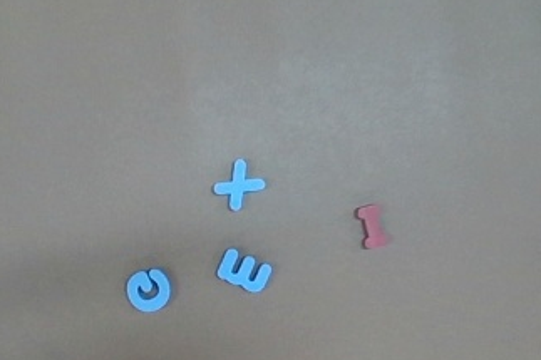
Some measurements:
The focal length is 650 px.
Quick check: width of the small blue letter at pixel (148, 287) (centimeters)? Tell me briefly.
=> About 3.2 cm.
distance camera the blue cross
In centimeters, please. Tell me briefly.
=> 48.0 cm.
